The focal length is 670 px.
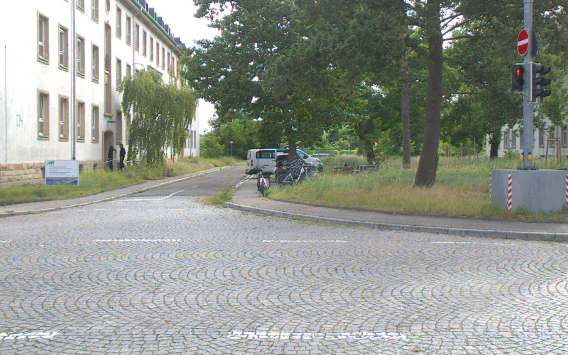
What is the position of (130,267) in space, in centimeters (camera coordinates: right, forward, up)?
(-203, 896, -114)

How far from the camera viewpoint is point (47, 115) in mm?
32465

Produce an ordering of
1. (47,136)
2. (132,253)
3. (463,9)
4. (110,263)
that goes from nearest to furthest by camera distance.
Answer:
1. (110,263)
2. (132,253)
3. (463,9)
4. (47,136)

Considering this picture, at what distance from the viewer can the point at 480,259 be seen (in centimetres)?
946

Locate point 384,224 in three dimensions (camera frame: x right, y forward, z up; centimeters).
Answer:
(224, 1496, -99)

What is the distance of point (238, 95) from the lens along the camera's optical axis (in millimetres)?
34800

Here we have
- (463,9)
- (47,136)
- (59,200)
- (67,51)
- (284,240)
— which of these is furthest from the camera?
(67,51)

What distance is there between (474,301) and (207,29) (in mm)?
34262

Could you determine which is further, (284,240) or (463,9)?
(463,9)

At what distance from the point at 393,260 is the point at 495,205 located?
24.4 ft

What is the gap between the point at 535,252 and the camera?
10.4 metres

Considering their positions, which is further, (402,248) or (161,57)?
(161,57)

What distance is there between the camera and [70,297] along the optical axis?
7.27 m

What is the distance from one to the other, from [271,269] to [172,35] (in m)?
69.5

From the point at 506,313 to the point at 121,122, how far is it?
4327cm

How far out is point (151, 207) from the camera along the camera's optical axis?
20.2 metres

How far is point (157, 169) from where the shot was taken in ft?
136

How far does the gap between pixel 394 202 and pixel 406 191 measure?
3.65m

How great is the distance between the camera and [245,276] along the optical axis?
828 cm

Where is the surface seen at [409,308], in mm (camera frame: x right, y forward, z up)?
(1251, 6719, -1240)

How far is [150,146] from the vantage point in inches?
1784

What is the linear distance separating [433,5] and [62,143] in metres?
21.8
